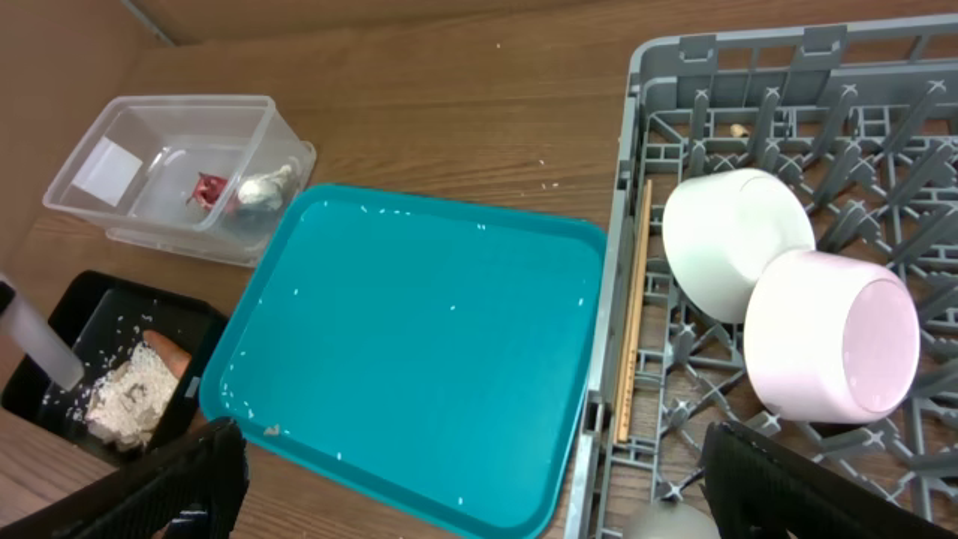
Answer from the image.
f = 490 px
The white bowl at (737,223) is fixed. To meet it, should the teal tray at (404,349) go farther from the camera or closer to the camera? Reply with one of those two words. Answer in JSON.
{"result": "closer"}

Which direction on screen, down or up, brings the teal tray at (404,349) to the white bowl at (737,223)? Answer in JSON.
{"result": "up"}

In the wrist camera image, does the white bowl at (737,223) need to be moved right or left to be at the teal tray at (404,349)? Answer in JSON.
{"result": "left"}

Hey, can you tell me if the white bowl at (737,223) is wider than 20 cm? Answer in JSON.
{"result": false}

